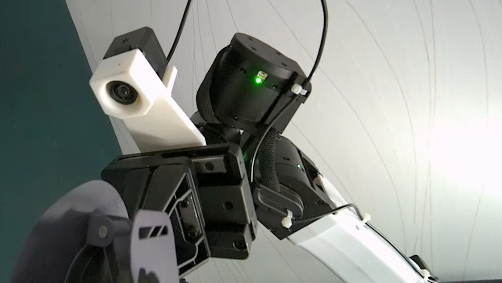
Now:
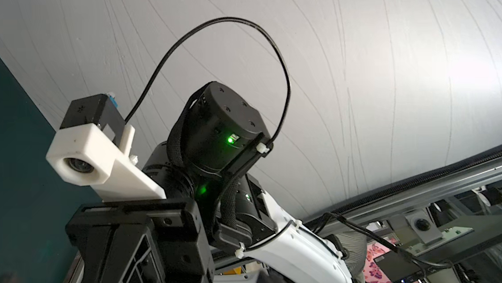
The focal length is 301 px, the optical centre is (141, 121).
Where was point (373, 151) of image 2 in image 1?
[447, 237]
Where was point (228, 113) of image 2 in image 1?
moved
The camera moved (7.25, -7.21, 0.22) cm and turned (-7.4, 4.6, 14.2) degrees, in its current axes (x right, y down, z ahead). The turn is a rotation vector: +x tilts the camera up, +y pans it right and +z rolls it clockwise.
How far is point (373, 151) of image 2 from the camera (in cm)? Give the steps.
In image 1: (447, 237)
Lens distortion: small, but non-square pixels can throw off triangulation
Depth ≈ 62.1 cm
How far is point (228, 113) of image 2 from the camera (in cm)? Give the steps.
In image 1: it moved, so can't triangulate
Depth ≈ 24.5 cm
